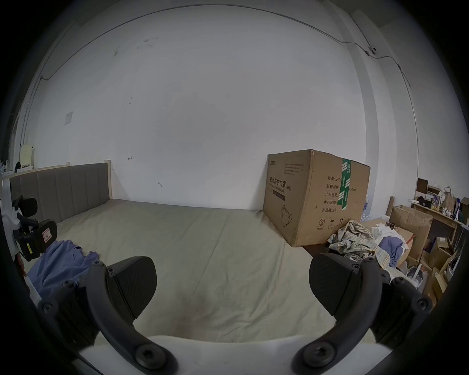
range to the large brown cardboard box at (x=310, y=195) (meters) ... 0.599
